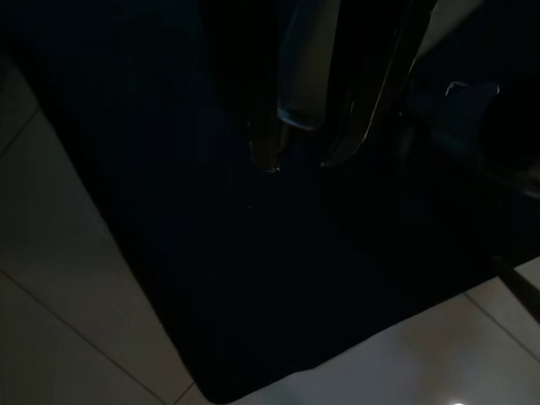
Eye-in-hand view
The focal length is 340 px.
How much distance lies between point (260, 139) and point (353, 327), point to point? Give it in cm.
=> It's about 69.3 cm.
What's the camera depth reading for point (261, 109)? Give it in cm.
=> 7.1 cm from the camera.
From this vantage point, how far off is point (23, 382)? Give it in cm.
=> The depth is 80.5 cm.
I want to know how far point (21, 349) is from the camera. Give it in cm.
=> 79.8 cm.
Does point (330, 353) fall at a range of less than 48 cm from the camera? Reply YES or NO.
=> NO.
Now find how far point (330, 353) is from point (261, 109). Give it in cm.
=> They're about 72.5 cm apart.
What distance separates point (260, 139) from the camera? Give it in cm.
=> That's 8.1 cm.
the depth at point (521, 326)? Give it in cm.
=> The camera is 67.8 cm from point (521, 326).
